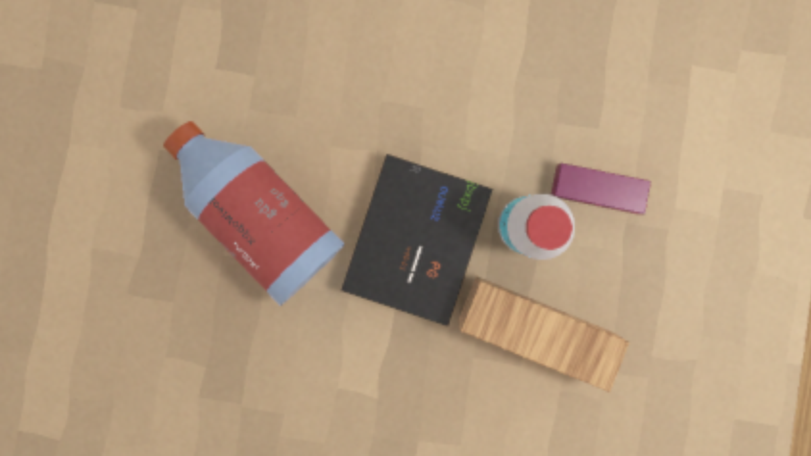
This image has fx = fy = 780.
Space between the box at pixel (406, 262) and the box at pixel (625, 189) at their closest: 1.9 inches
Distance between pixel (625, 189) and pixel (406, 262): 7.2 inches
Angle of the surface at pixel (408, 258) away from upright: 90 deg
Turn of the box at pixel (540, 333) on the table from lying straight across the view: 22 deg
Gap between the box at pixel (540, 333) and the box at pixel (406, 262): 0.3 inches
